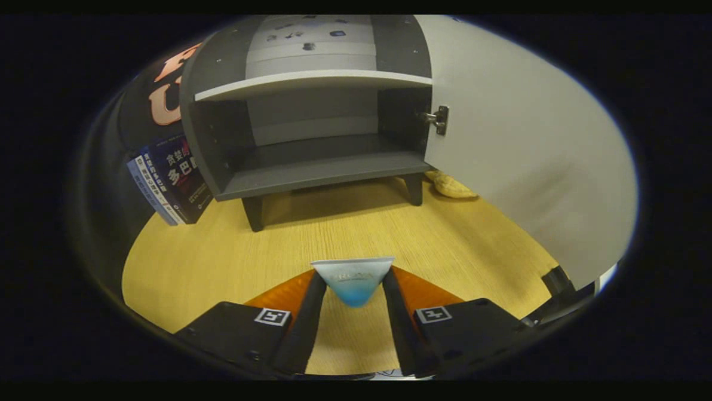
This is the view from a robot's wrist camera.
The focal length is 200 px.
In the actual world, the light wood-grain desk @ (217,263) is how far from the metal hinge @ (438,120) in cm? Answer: I get 48 centimetres.
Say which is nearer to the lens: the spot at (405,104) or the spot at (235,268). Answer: Closer: the spot at (235,268)
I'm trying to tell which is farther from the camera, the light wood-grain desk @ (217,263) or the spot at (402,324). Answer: The light wood-grain desk @ (217,263) is the more distant one.
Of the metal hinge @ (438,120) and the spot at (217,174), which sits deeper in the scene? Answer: The metal hinge @ (438,120), it's more distant.
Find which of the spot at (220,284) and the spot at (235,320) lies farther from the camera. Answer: My answer is the spot at (220,284).
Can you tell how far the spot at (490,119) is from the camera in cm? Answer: 19 centimetres.
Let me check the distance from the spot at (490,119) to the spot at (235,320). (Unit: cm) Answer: Straight line: 33 centimetres.
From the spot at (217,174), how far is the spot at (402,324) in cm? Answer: Close to 31 centimetres.
